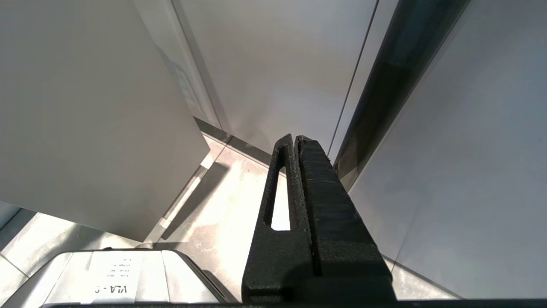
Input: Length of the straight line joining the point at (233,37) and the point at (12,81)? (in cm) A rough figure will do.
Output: That's roughly 30 centimeters.
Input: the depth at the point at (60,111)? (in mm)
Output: It's about 372 millimeters away.
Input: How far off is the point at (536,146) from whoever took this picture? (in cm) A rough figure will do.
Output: It's 23 centimeters away.
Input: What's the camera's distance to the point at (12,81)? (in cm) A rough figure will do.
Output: Maybe 31 centimeters.
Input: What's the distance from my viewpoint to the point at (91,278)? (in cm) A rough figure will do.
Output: The camera is 52 centimeters from the point at (91,278).
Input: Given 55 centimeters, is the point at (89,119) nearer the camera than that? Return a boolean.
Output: true
